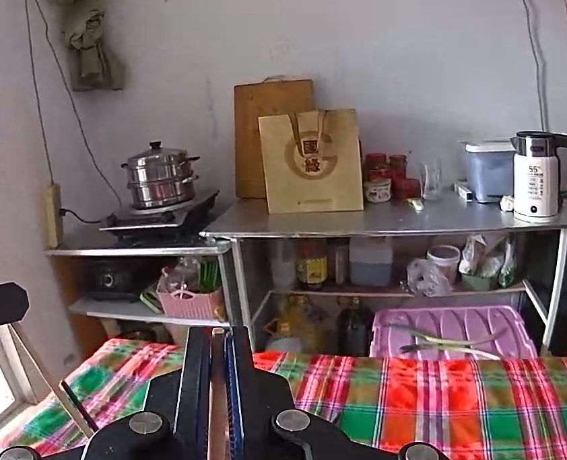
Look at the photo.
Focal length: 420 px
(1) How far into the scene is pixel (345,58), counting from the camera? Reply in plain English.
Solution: Pixel (345,58) sits about 1.42 metres away.
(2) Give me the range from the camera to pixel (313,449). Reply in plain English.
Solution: About 0.07 metres.
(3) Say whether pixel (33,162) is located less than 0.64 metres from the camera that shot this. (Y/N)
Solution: N
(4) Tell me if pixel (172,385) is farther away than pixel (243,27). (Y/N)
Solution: N
